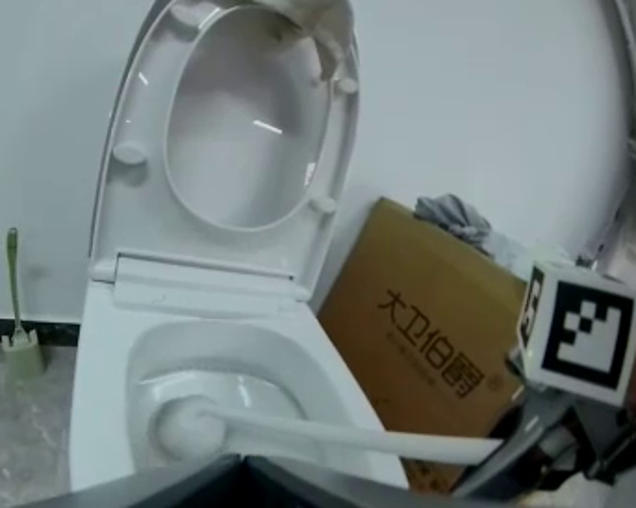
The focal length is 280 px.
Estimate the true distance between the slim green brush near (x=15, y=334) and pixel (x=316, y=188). 804 mm
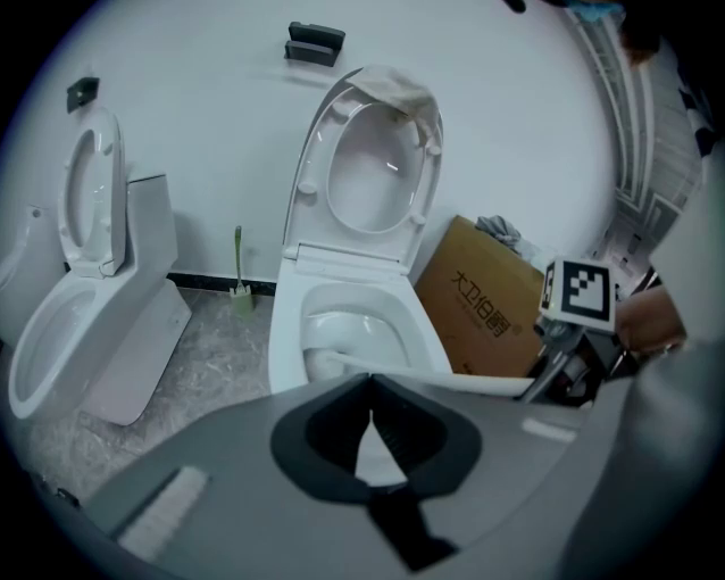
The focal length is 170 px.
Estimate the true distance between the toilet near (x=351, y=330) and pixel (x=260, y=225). 568 mm
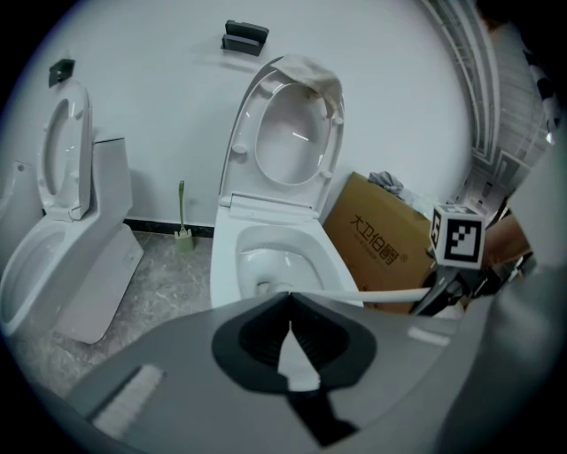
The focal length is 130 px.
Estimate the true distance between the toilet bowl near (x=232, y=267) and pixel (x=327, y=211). 840 mm
